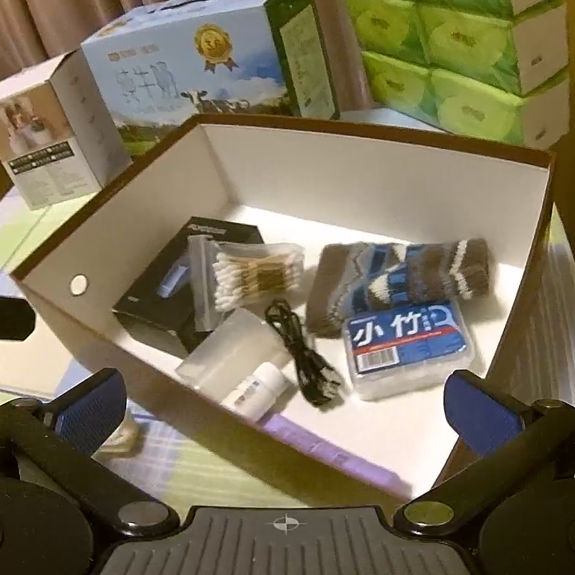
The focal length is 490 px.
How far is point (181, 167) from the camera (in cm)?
46.9
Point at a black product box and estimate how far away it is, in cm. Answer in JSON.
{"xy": [157, 310], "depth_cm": 38.0}
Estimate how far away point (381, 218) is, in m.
0.426
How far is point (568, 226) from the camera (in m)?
0.698
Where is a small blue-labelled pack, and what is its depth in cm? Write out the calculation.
Location: (407, 348)
Endpoints: (348, 361), (469, 334)
Apparent size = sqrt((469 - 348)^2 + (361 - 334)^2) = 124 px
True size ≈ 8.4 cm
Distance from the camera = focal length * true size / apparent size = 490 * 8.4 / 124 = 33.2 cm
